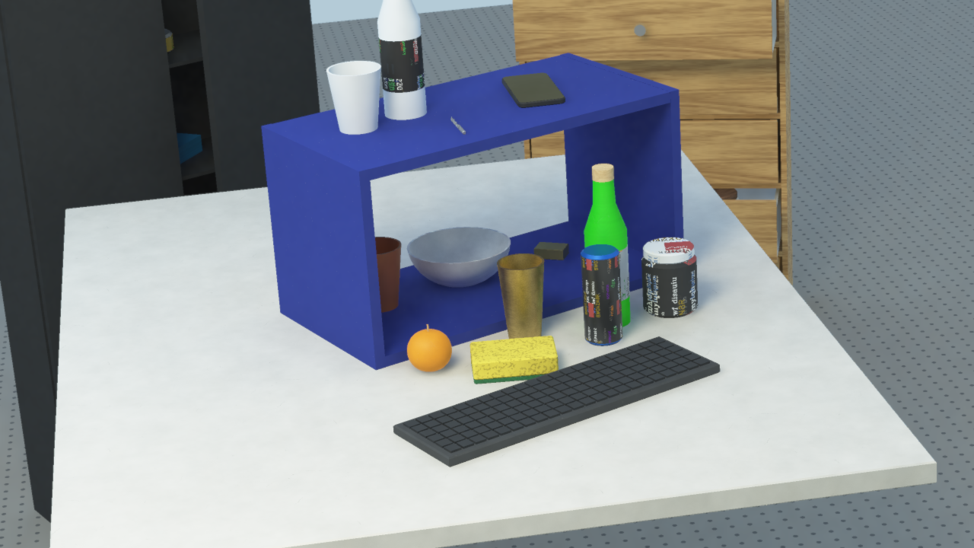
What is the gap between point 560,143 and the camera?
4.842m

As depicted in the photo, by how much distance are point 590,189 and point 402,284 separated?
350 millimetres

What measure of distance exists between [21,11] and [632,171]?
113.4 centimetres

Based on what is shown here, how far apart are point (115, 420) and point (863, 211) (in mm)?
2970

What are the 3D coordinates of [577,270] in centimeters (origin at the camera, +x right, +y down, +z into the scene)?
(13.4, -0.5, 333.0)

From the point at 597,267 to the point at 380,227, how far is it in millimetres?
646

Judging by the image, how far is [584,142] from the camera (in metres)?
3.441

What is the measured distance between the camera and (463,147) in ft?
9.992

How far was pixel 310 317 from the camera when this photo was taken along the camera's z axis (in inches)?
126.10

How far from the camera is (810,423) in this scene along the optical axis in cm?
282.3

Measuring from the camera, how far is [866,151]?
598.7 cm

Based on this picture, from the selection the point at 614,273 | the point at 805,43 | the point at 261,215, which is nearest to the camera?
the point at 614,273

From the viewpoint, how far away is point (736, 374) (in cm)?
297.8

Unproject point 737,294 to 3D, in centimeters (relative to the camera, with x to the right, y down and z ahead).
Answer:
(36.4, 2.9, 324.6)

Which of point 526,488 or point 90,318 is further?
point 90,318

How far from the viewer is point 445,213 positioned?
3652 millimetres

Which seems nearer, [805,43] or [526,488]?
[526,488]

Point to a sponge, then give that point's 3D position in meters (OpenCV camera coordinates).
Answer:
[513, 359], at (0.035, 0.115, 2.993)
